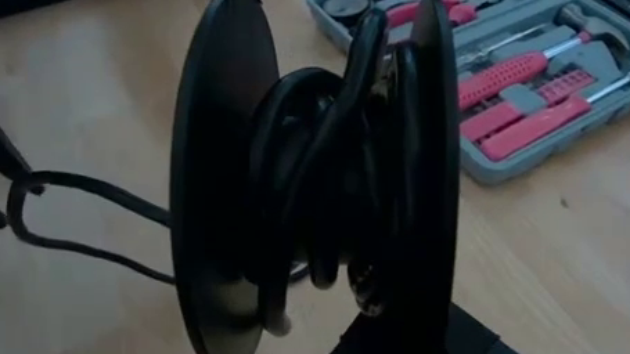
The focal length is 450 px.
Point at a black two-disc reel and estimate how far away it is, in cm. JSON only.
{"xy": [315, 168], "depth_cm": 9.0}
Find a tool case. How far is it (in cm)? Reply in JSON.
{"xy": [518, 125], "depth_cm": 30.4}
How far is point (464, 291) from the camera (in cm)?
26.1
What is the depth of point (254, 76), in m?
0.101
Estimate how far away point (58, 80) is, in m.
0.374
